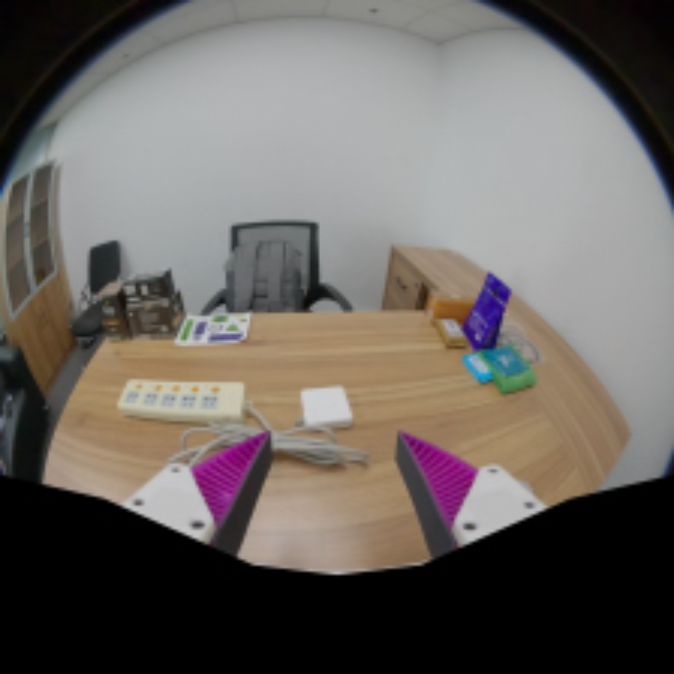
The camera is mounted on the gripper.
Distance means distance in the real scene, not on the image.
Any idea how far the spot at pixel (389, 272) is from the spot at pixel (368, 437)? 120.5 centimeters
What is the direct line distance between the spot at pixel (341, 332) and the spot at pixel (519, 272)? 98.4 centimeters
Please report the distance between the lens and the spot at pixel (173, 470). 8.4 centimeters
